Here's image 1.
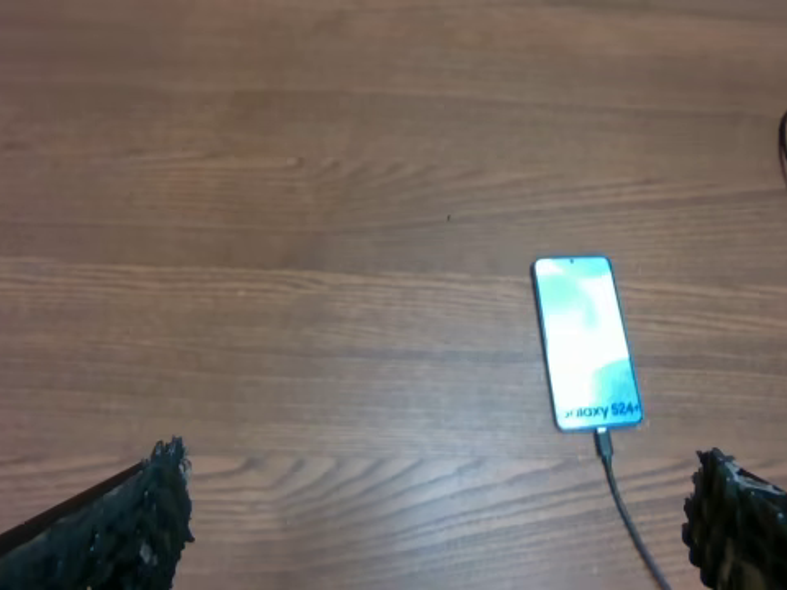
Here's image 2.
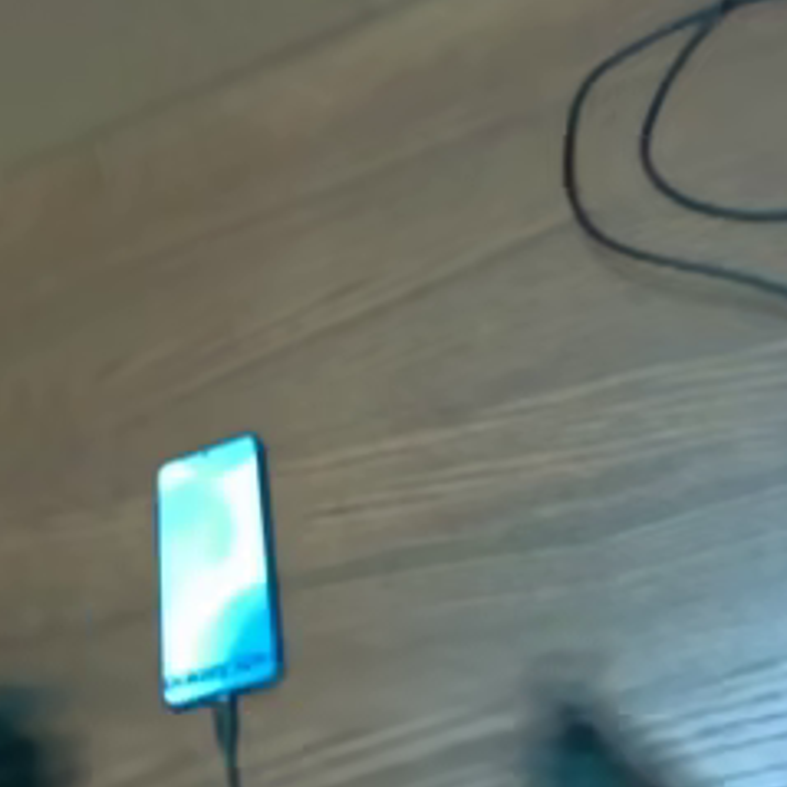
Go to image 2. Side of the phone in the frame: left.
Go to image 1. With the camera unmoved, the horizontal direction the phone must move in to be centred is left.
